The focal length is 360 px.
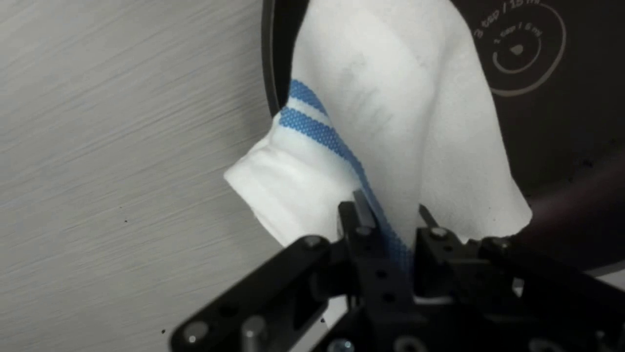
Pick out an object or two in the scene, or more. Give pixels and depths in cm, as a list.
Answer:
- cloth [391,98]: 12.9 cm

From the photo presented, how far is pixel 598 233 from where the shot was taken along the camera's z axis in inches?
9.53

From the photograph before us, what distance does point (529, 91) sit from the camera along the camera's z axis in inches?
8.86

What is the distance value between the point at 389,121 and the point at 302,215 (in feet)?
0.233

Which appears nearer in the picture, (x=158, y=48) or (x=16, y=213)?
(x=158, y=48)

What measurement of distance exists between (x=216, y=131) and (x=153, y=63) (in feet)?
0.210

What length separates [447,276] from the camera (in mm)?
105

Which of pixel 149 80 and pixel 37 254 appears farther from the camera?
pixel 37 254

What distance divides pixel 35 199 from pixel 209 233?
0.156 metres

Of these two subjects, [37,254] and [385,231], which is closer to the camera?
[385,231]

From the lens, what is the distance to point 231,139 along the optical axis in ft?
0.918

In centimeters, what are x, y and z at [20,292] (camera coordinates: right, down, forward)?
(-31.4, 12.3, 38.3)

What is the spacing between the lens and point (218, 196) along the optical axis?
0.308m

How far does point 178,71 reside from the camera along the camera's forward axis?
0.843 ft

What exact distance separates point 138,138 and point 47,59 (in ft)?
0.261

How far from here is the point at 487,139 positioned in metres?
0.154

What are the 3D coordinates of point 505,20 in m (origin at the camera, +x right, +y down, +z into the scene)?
(0.111, -0.091, 0.209)

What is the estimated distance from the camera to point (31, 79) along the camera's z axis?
267mm
